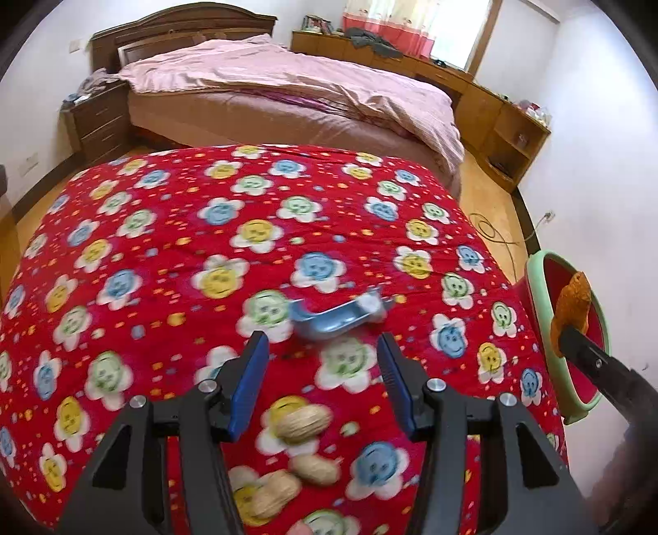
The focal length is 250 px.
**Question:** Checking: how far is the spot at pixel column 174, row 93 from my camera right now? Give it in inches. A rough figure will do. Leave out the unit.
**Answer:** 33

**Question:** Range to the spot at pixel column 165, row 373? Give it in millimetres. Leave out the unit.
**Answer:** 122

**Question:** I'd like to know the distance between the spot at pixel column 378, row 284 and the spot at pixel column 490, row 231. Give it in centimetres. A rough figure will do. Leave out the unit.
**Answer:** 157

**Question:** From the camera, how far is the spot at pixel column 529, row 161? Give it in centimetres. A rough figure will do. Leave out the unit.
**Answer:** 162

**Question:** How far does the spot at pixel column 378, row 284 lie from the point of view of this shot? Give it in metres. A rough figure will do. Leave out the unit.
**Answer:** 0.19

